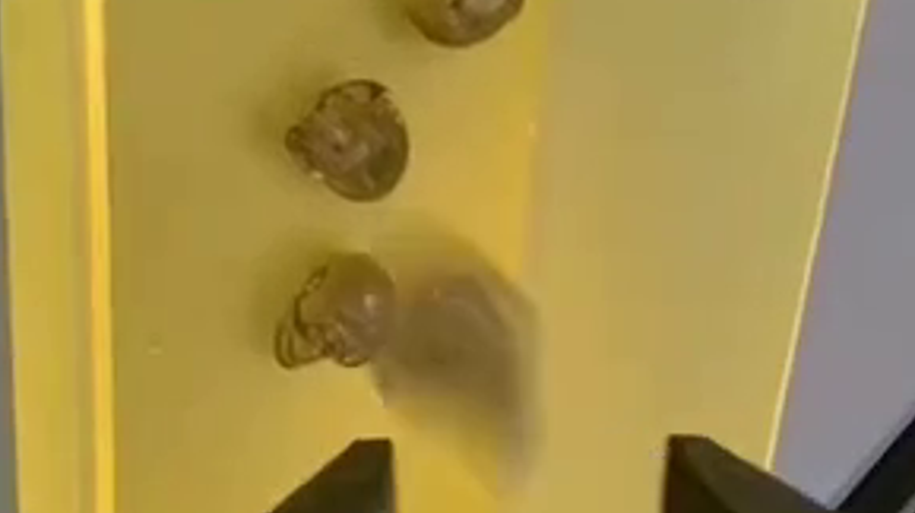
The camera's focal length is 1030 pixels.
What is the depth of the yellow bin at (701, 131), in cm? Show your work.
Actual span ≈ 13.6 cm
Edge pixels: (6, 234), (784, 397)
Span in the image = √((784 - 6)² + (397 - 234)²) = 795 px
Depth = focal length · actual span / span in the image = 1030 · 13.6 / 795 = 17.6 cm
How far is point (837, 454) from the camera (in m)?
0.334
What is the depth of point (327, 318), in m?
0.191
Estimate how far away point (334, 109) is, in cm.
18.2
